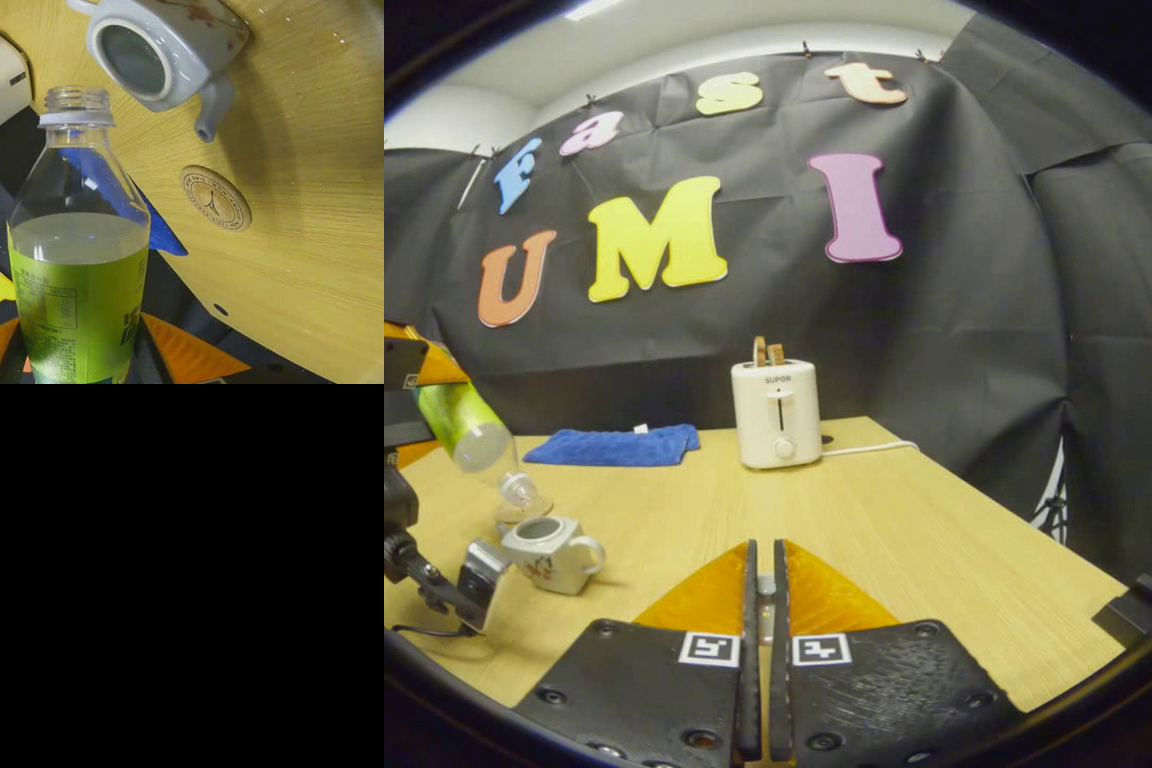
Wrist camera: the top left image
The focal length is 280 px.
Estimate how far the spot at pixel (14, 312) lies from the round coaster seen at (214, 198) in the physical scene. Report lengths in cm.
52.3cm
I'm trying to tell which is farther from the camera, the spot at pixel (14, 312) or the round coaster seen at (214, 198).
the spot at pixel (14, 312)
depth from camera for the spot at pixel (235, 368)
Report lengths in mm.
86mm
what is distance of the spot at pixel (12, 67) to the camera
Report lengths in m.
0.277m
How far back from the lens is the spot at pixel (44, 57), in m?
0.335m
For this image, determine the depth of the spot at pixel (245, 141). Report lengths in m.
0.261m
